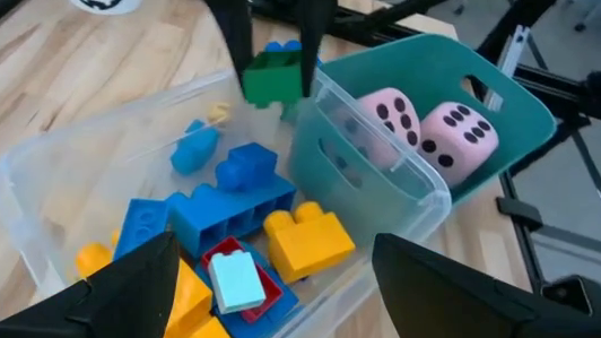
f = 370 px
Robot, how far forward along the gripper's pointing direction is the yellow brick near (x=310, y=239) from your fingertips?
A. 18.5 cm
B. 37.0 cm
A
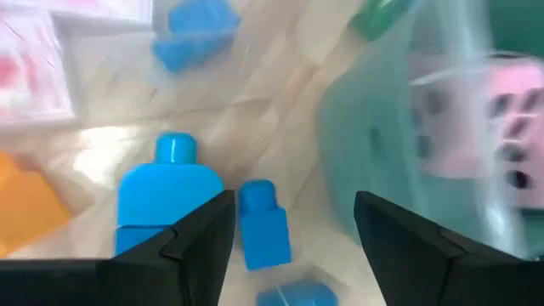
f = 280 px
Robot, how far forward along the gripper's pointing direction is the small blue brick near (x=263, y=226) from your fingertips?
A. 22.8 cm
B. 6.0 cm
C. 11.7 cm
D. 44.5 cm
B
